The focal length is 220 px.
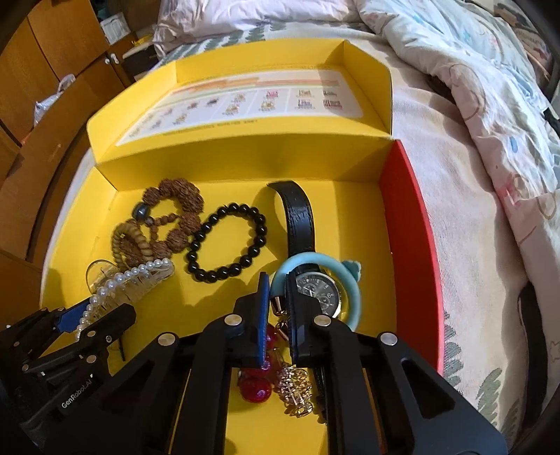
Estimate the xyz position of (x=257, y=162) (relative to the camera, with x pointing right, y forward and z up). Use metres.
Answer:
(-0.016, 0.183, 0.054)

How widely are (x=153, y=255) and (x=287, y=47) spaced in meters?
0.369

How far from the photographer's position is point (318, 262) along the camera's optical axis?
14.0 centimetres

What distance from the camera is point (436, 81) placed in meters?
0.235

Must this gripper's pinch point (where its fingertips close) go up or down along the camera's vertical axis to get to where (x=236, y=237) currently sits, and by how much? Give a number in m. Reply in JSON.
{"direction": "up", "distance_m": 0.027}

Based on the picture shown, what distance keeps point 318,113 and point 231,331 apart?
0.176 metres

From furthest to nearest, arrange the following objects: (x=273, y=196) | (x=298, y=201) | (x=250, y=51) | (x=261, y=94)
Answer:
(x=250, y=51), (x=261, y=94), (x=273, y=196), (x=298, y=201)

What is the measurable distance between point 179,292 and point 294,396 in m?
0.115

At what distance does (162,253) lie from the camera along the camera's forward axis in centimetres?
15.8

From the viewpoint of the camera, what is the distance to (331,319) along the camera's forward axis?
7.9 centimetres

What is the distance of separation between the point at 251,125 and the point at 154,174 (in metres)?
0.121

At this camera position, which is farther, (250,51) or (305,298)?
(250,51)

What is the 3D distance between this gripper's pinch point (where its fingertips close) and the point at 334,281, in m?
0.038

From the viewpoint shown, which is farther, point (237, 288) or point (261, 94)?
point (261, 94)

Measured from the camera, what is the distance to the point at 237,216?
183mm

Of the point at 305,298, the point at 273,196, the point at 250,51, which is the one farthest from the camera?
the point at 250,51

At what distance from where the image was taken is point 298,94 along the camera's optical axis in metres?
0.200

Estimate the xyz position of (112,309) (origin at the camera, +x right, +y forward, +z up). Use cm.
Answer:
(-13.1, 12.7, -6.8)

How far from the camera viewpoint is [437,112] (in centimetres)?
21.2

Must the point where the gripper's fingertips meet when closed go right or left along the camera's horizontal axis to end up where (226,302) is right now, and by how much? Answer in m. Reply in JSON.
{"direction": "left", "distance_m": 0.037}

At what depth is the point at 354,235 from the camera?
16.2 centimetres

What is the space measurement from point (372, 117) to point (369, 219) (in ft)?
0.297

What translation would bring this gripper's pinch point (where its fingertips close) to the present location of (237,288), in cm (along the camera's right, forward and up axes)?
(-3.0, 2.2, -0.9)

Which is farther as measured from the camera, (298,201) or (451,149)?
(451,149)

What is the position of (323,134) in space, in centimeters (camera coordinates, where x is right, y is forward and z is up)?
(3.6, 15.2, 6.9)

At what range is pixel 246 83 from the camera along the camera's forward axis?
0.244 m

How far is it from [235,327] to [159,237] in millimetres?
147
